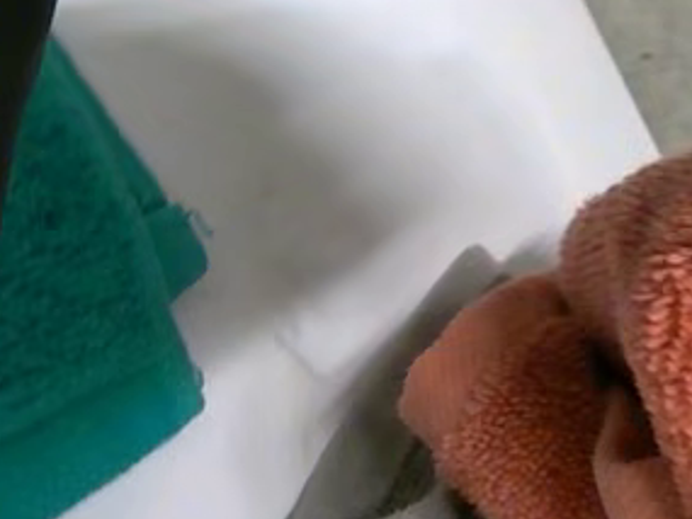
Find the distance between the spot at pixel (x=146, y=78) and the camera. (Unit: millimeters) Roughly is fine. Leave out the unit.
220
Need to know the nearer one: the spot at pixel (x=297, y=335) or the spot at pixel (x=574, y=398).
spot at pixel (x=574, y=398)
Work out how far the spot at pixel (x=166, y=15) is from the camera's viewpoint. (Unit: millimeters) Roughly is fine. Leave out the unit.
233
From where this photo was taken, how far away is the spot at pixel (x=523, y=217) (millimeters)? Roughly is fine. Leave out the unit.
352
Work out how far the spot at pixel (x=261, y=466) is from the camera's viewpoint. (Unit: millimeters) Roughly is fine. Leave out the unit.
202
